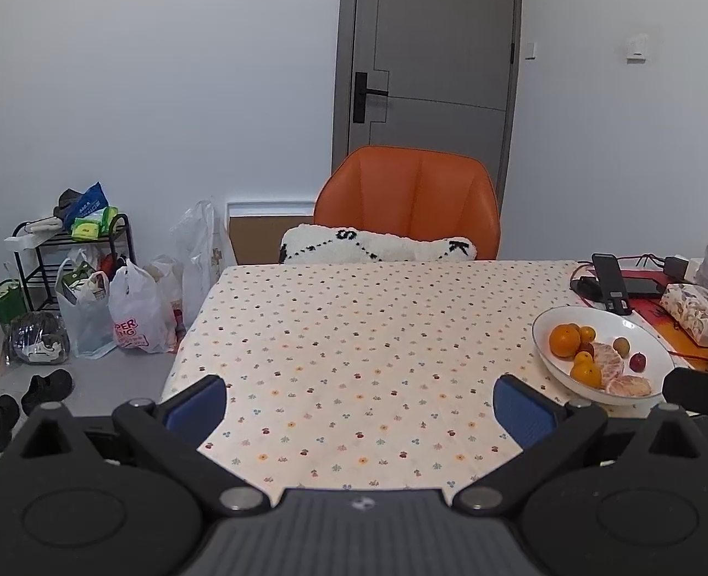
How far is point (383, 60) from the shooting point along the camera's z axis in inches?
64.18

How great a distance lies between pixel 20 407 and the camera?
3.891 ft

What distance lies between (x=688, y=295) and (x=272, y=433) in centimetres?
70.2

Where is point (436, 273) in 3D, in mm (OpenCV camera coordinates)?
(144, -25, 704)

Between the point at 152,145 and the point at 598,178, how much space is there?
1884 mm

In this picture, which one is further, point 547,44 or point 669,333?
point 547,44

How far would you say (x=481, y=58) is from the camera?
167.0 cm

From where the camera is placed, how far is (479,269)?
0.732 m

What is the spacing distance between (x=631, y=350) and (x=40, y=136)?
2.359 metres

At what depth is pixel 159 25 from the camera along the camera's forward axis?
1.402 metres

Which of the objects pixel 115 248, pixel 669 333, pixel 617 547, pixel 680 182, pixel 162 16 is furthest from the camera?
pixel 115 248

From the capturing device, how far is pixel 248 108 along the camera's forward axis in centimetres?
165.6

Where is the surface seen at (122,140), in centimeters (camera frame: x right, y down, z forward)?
(-108.6, -68.3, 160.7)

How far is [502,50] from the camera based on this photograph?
1.661 metres

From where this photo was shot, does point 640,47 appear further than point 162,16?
No

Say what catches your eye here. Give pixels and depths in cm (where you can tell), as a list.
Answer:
- grey door (432, 57): 164.8 cm
- tabletop (355, 332): 53.1 cm
- black wire rack (65, 253)
- white fluffy cushion (377, 246): 97.7 cm
- orange chair (411, 206): 105.9 cm

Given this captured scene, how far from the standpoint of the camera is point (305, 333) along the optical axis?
52.3 centimetres

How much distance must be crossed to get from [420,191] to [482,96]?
3.532 ft
